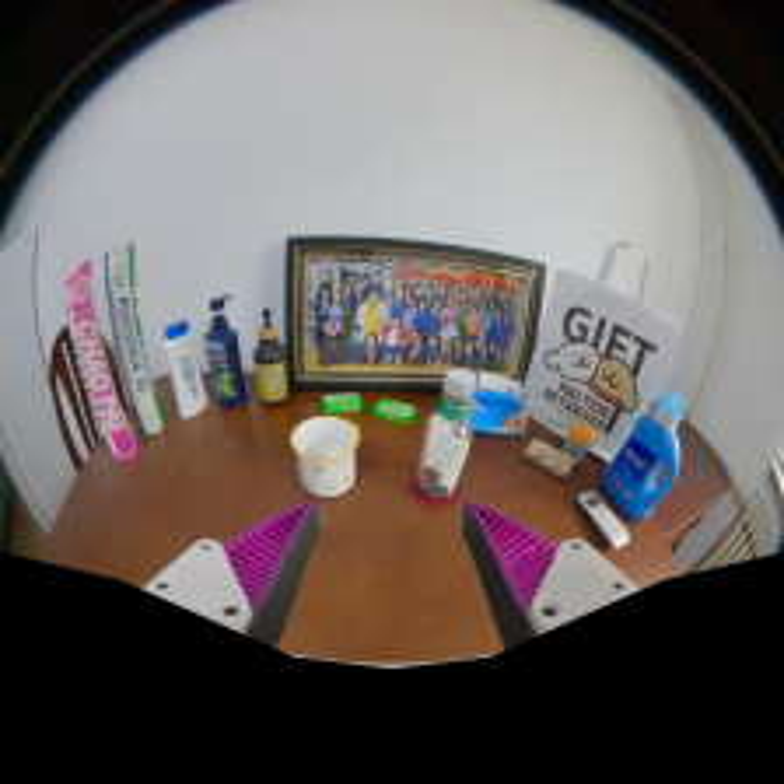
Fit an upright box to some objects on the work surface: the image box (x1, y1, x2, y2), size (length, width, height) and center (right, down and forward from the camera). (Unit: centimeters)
- white paper cup: [290, 416, 360, 497]; [9.8, 9.6, 9.3]; [-9.7, 10.1, 45.0] cm

